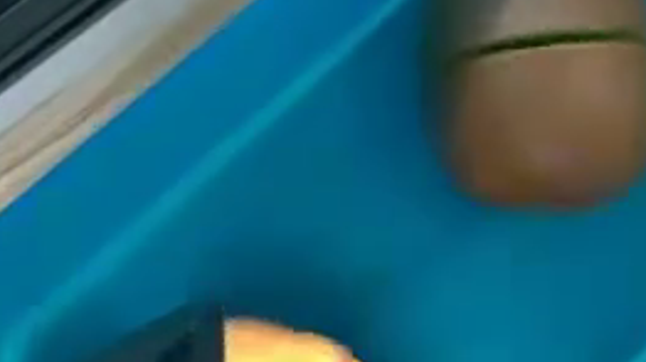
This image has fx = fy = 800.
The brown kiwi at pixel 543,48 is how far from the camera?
Estimated at 15.1 cm.
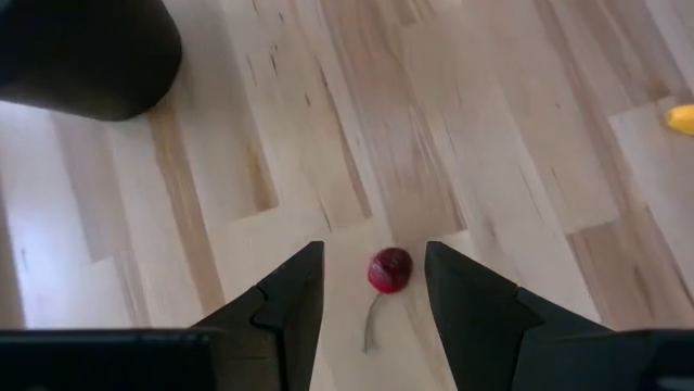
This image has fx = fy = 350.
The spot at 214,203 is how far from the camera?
Estimated at 19.9 cm.
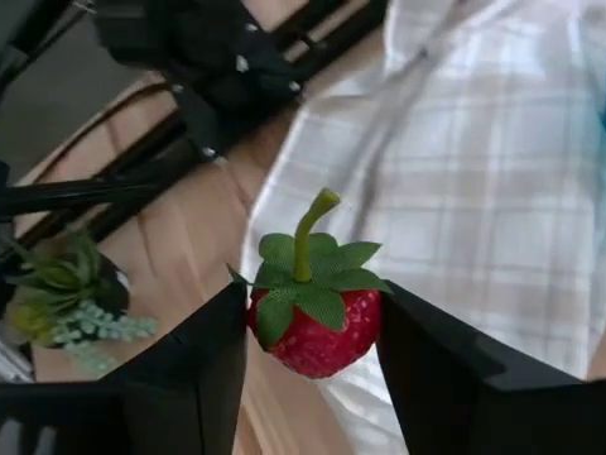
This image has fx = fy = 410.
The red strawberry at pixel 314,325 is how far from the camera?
Estimated at 8.8 cm.
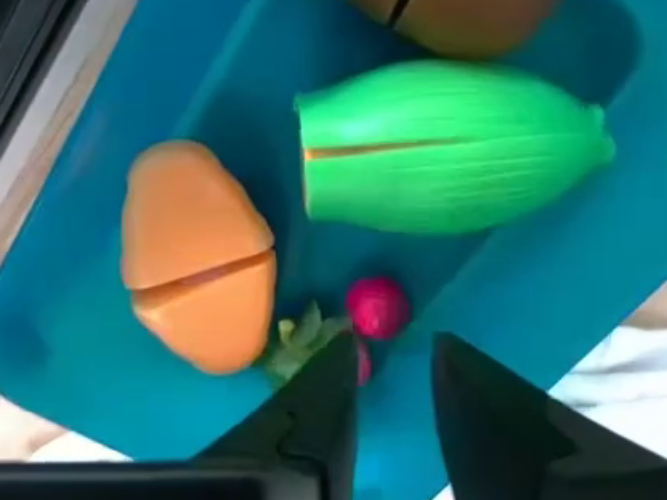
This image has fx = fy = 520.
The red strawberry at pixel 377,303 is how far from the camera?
Estimated at 18.3 cm.
